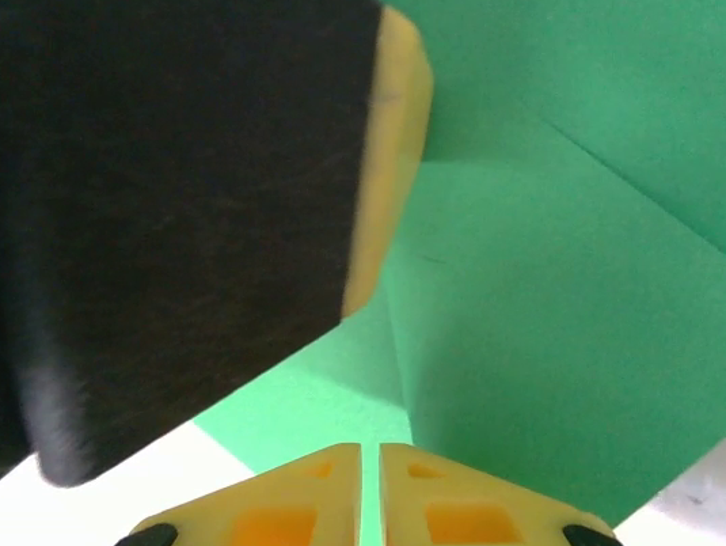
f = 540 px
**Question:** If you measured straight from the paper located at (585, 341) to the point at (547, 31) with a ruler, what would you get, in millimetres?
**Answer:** 49 millimetres.

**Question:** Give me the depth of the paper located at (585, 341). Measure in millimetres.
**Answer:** 87 millimetres.

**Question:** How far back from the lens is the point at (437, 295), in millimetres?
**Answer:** 96 millimetres.

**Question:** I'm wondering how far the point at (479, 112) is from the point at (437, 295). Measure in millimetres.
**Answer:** 32 millimetres.

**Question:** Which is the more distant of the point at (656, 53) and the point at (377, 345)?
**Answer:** The point at (377, 345).

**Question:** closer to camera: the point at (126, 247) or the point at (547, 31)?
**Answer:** The point at (126, 247).

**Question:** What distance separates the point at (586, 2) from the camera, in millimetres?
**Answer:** 75 millimetres.

